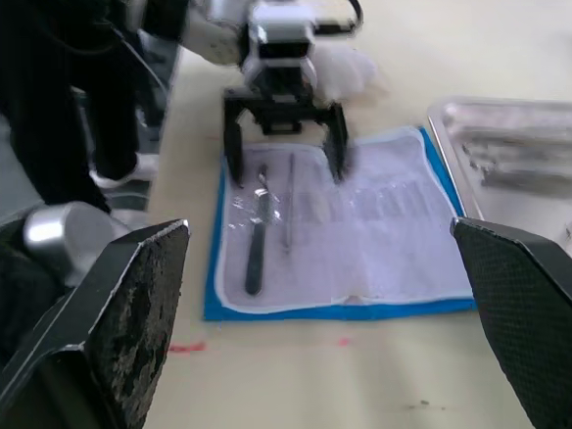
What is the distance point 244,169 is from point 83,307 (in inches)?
10.55

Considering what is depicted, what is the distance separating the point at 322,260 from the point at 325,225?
31 millimetres

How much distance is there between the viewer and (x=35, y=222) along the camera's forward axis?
1.086 ft

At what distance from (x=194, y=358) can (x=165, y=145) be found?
0.649 feet

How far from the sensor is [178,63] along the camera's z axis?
0.473m

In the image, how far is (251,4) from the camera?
340 mm

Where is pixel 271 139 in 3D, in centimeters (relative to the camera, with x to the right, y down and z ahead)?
(-1.3, -6.8, 34.8)

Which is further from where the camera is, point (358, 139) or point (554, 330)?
point (358, 139)

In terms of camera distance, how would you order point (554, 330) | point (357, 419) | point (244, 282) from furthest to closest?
1. point (244, 282)
2. point (357, 419)
3. point (554, 330)

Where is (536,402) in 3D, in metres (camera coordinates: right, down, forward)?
(0.045, 0.034, 0.070)

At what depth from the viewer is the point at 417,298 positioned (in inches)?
9.70

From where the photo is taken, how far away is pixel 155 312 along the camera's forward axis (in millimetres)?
75

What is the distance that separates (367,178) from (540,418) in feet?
0.847

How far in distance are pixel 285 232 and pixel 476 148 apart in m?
0.205

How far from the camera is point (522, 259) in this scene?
72 millimetres

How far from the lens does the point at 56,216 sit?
0.331 metres

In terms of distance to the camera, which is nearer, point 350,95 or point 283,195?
point 283,195

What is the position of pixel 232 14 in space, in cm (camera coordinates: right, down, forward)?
(-4.7, -17.5, 33.1)

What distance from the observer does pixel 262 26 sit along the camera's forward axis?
0.903 feet

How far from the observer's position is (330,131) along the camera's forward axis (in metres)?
0.322

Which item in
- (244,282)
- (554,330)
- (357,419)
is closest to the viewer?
(554,330)

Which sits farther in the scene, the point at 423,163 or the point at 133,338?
the point at 423,163

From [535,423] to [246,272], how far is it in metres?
0.197
